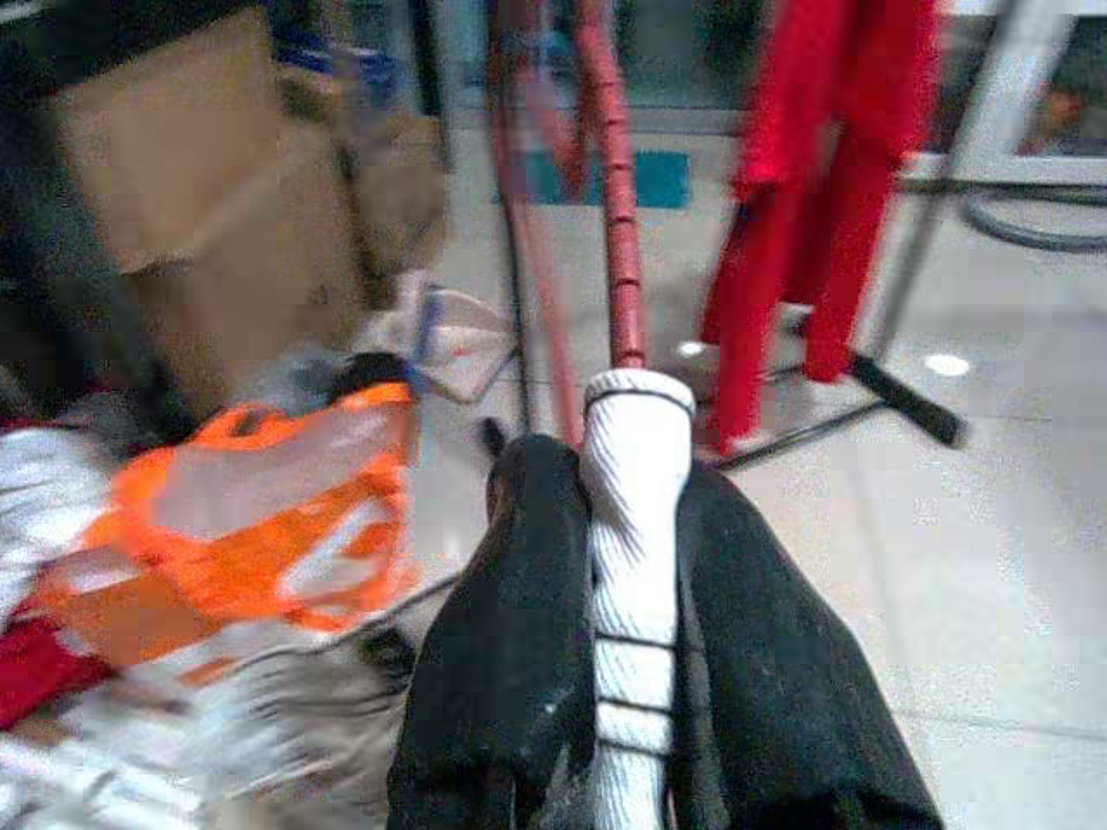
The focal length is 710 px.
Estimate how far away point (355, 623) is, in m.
0.809
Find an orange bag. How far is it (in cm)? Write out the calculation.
Location: (236, 545)
Edge pixels: (117, 515), (405, 507)
Size in the image = √((405 − 117)² + (515 − 507)²) = 288 px
Actual size ≈ 27.7 cm
Distance from the camera = focal length × actual size ÷ size in the image = 710 × 27.7 ÷ 288 = 68.3 cm
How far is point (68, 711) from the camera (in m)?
0.788
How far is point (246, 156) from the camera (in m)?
1.005
